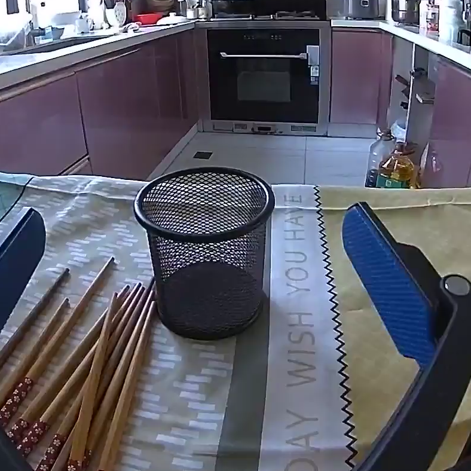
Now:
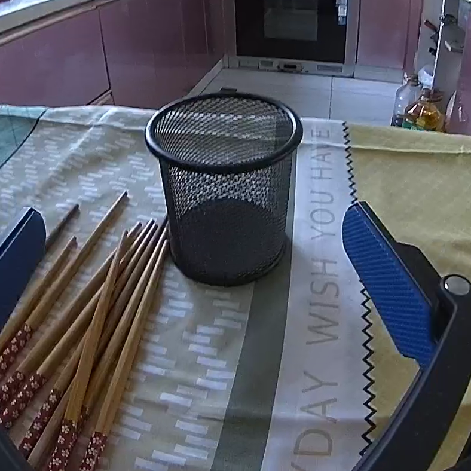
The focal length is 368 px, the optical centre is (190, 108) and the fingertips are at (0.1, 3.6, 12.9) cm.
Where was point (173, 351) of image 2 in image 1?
[165, 398]
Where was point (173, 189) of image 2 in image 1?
[159, 255]
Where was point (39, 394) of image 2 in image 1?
[43, 439]
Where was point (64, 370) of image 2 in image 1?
[66, 418]
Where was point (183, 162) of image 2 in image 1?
[168, 231]
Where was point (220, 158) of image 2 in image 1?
[201, 227]
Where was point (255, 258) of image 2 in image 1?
[236, 314]
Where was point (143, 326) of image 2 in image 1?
[137, 377]
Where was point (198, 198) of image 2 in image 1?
[182, 263]
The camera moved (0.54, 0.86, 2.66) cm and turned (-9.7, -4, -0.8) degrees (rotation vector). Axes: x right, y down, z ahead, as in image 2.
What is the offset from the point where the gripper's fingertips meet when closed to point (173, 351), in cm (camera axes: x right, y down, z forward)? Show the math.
Match in image 1: (165, 398)
Lens distortion: too large to triangulate
Depth by eye ≈ 17.1 cm
Right of the camera ≈ -0.9 cm
Down from the camera ≈ 13.5 cm
From the fingertips = (right, down, depth) − fingertips = (-0.9, 13.5, 17.1) − (0.1, 3.6, 12.9) = (-1.0, 9.9, 4.2) cm
Between the fingers? no
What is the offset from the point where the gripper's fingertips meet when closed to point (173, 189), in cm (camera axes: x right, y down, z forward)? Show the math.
Match in image 1: (159, 255)
Lens distortion: too large to triangulate
Depth by eye ≈ 19.7 cm
Right of the camera = (x − centre x) × depth / focal length = (173 − 190) × 19.7 / 368 = -0.9 cm
Down from the camera = (y − centre y) × depth / focal length = (189 − 108) × 19.7 / 368 = 4.3 cm
From the fingertips = (right, down, depth) − fingertips = (-0.9, 4.3, 19.7) − (0.1, 3.6, 12.9) = (-1.0, 0.7, 6.8) cm
Between the fingers? no
